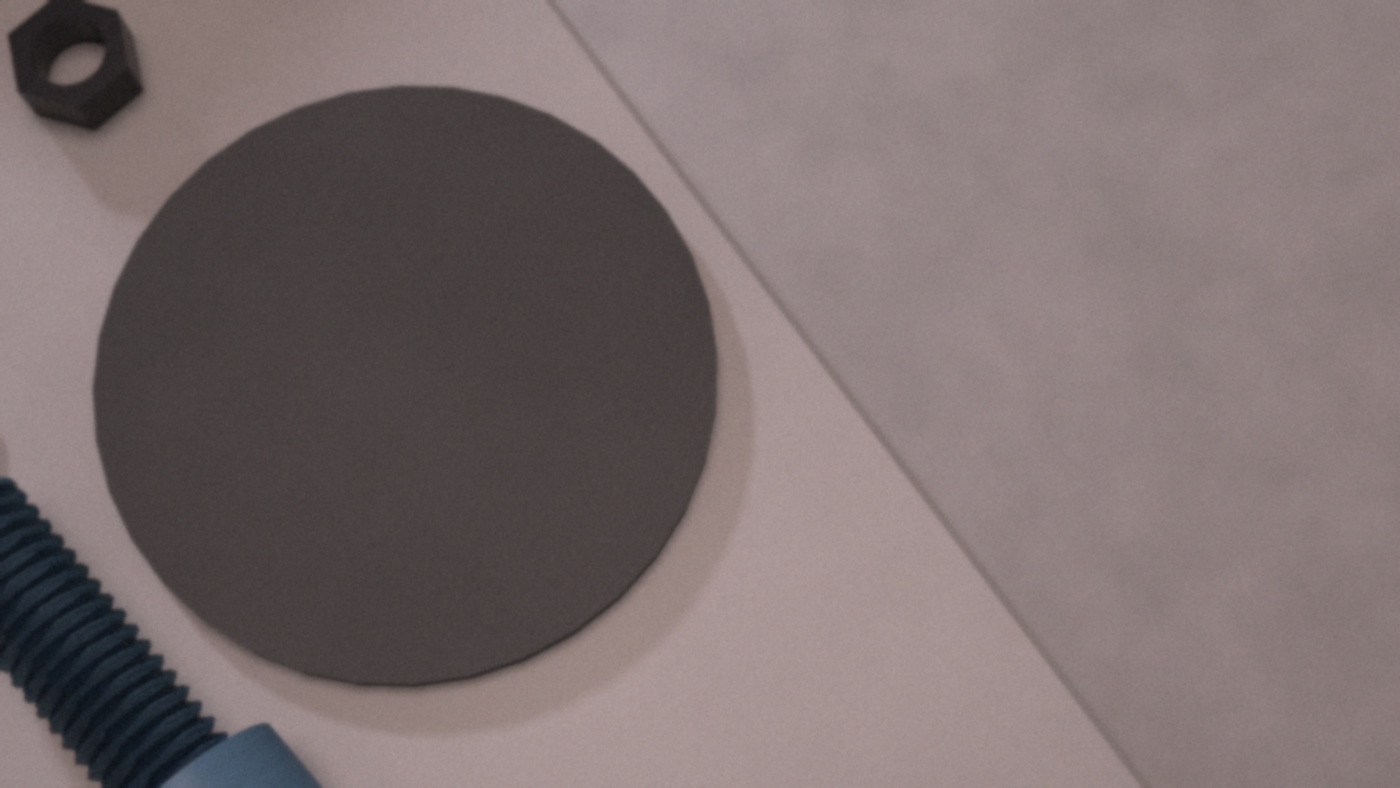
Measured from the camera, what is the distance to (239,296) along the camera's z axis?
12.43 inches

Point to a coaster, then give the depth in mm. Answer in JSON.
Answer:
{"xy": [405, 386], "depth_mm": 312}

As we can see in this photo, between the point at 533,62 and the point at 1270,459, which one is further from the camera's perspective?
the point at 1270,459

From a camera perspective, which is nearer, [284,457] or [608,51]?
[284,457]

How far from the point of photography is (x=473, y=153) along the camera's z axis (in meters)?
0.323

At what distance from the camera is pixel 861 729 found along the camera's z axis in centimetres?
30.1

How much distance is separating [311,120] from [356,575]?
8.1 cm

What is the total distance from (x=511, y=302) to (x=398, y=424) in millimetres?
28

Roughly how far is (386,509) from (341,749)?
1.54 inches

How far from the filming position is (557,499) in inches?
12.08

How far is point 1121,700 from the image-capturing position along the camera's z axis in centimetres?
92.1

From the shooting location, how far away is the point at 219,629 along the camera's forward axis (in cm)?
30.0

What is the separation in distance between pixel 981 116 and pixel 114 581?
2.501 ft

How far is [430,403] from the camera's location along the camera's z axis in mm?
311

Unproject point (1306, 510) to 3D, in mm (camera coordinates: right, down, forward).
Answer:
(309, 59, 948)

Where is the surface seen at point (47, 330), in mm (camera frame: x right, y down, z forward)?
(-111, -11, 318)

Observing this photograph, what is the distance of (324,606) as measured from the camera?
11.88 inches

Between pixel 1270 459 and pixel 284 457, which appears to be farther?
pixel 1270 459
